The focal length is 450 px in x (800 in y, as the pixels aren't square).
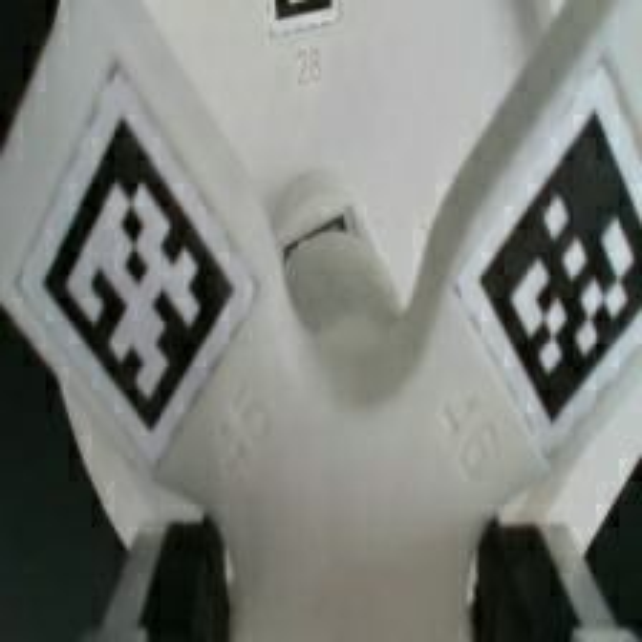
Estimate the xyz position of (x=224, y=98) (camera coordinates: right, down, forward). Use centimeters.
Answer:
(-3.8, -4.6, 17.1)

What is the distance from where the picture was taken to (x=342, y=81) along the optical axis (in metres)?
0.172

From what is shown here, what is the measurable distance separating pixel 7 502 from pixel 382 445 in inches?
8.08

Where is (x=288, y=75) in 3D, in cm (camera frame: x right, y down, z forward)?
(-1.4, -5.1, 17.1)

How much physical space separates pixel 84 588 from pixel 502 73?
22.0cm

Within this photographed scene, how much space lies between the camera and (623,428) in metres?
0.179

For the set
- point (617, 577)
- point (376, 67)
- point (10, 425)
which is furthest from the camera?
point (617, 577)

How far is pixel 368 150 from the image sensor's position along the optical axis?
17.7 cm

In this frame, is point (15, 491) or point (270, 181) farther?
point (15, 491)

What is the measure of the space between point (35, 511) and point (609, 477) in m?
0.242

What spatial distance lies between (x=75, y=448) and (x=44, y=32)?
95mm

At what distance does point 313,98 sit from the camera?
0.173 meters

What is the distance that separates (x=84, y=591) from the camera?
20.9cm

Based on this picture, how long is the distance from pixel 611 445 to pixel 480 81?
0.314 ft

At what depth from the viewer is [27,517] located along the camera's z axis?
20.1cm

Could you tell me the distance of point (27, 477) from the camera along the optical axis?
0.197m

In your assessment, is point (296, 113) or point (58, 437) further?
point (58, 437)

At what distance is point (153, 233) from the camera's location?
5.3cm

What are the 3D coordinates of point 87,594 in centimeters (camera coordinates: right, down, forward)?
(-11.0, 7.2, 21.0)

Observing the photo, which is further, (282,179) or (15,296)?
(282,179)

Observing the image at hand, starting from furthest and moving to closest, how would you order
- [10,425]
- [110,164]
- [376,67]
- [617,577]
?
[617,577] > [10,425] > [376,67] > [110,164]

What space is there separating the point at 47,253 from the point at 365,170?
0.451 feet

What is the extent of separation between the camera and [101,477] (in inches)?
7.40
